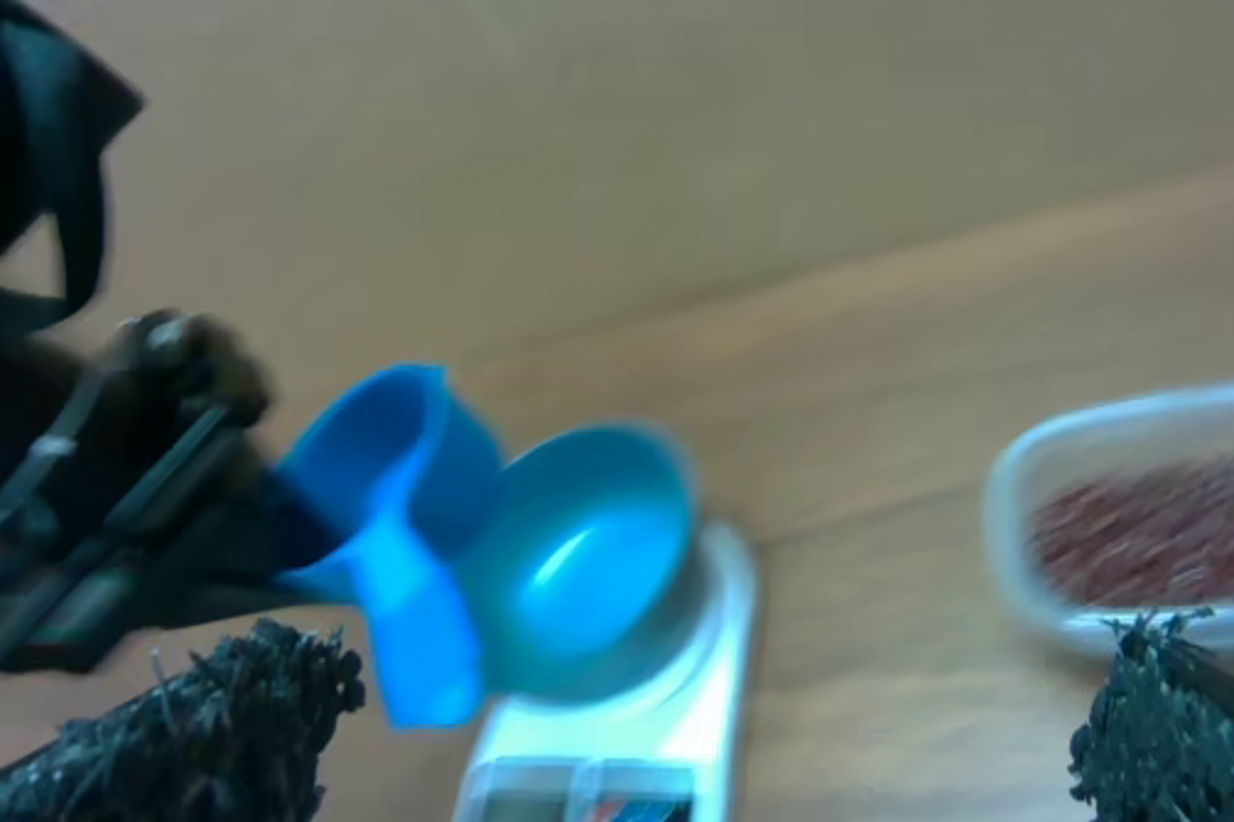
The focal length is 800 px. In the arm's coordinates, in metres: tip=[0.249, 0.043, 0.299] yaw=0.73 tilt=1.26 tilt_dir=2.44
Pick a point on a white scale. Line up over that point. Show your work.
White scale: at (570, 761)
Going straight down, the gripper lands: below the image
Error right in the image ≈ -0.221 m
Error up in the image ≈ 0.120 m
Image right, in the arm's axes = (cos(yaw), sin(yaw)) = (cos(0.73), sin(0.73)) = (0.745, 0.667)
Image up, in the arm's axes = (-sin(yaw), cos(yaw)) = (-0.667, 0.745)
Move = error right · image right + error up · image up = -0.221 · (0.745, 0.667) + 0.120 · (-0.667, 0.745) = (-0.245, -0.058) m
Target = tip + move = (0.249, 0.043) + (-0.245, -0.058) = (0.004, -0.015) m
Distance to move = √((-0.245)² + (-0.058)²) = 0.252 m
Lined up already (within 0.02 m)? 0.252 ≥ 0.02, so no
